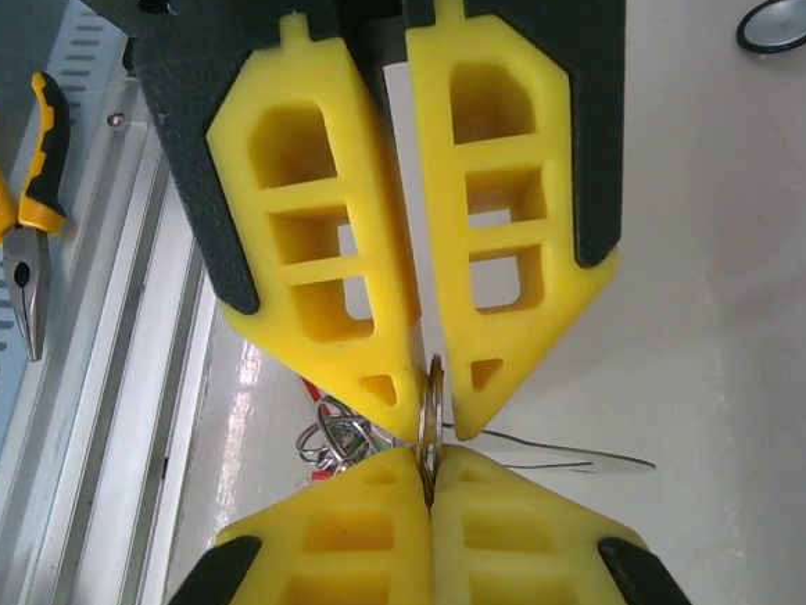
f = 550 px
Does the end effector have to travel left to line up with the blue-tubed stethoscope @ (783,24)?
nope
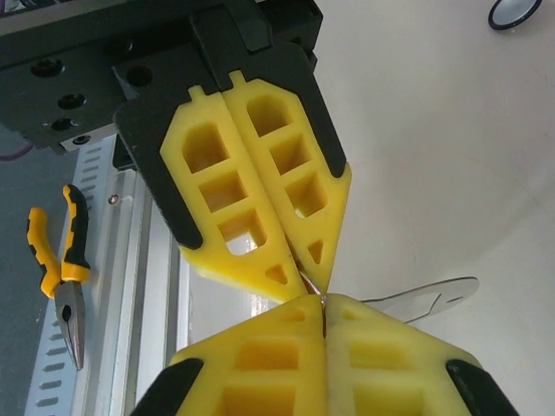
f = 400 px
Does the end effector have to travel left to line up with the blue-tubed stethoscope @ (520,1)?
nope
